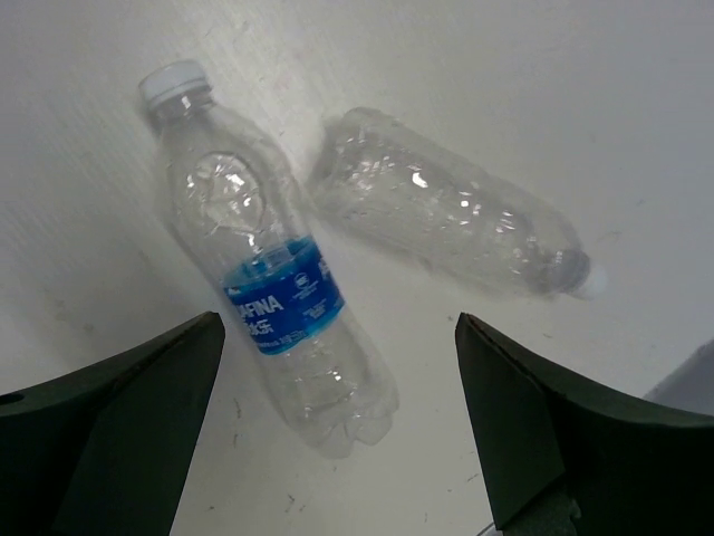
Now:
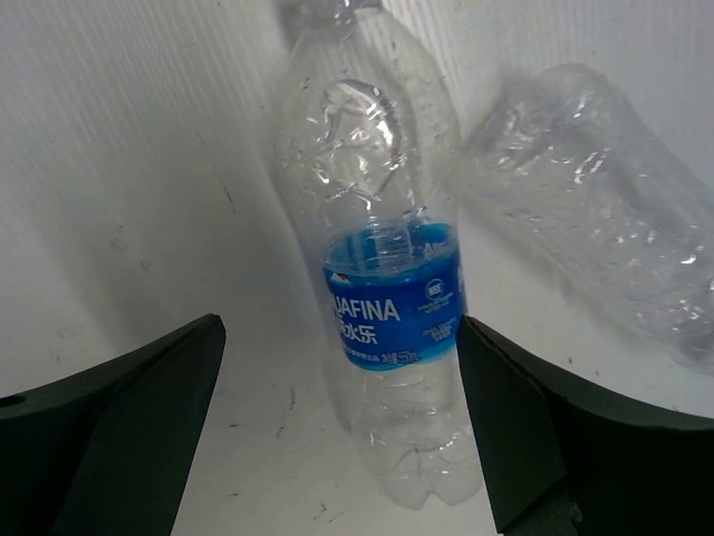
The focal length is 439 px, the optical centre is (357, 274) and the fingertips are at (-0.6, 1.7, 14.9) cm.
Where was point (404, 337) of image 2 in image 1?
[290, 321]
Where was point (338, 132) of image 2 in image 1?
[214, 190]
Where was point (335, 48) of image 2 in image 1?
[195, 134]
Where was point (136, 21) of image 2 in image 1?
[42, 147]
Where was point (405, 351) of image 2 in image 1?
[294, 331]
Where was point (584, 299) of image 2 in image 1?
[442, 269]
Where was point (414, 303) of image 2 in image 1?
[289, 293]
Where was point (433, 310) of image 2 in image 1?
[305, 296]
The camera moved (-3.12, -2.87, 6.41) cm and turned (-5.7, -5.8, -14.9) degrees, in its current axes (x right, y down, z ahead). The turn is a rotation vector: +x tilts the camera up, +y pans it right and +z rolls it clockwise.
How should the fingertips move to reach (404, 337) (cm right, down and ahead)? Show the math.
Same point in image 1: (290, 321)
Lens distortion: small
Without the rotation = (290, 321) rotated by (5.7, 5.8, 14.9) degrees = (331, 265)
Shift in x = 331 - 404 = -73 px
Pixels from centre = 331 - 357 = -26 px
Depth = (focal length * move right - pixels from centre * move ahead) / shift = (439 * (-3.12) - (-26) * 6.41) / (-73) = (-1369.68 - (-166.66)) / (-73) = -1203.02 / (-73) = 16.5 cm
Right of the camera = (x - centre x) * depth / focal length = (404 - 357) * 16.5 / 439 = 1.8 cm
Down from the camera = (y - centre y) * depth / focal length = (337 - 274) * 16.5 / 439 = 2.4 cm
Offset = (right, down, depth) - fingertips = (1.8, 2.4, 16.5) - (-0.6, 1.7, 14.9) = (2.4, 0.7, 1.6) cm
Would the fingertips close on that exact spot? maybe
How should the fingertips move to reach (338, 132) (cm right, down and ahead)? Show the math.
Same point in image 1: (214, 190)
Lens distortion: small
Without the rotation = (214, 190) rotated by (5.7, 5.8, 14.9) degrees = (290, 118)
Shift in x = 290 - 338 = -48 px
Pixels from centre = 290 - 357 = -67 px
Depth = (focal length * move right - pixels from centre * move ahead) / shift = (439 * (-3.12) - (-67) * 6.41) / (-48) = (-1369.68 - (-429.47)) / (-48) = -940.21 / (-48) = 19.6 cm
Right of the camera = (x - centre x) * depth / focal length = (338 - 357) * 19.6 / 439 = -0.8 cm
Down from the camera = (y - centre y) * depth / focal length = (132 - 274) * 19.6 / 439 = -6.3 cm
Offset = (right, down, depth) - fingertips = (-0.8, -6.3, 19.6) - (-0.6, 1.7, 14.9) = (-0.2, -8.0, 4.7) cm
Would the fingertips close on that exact spot? no
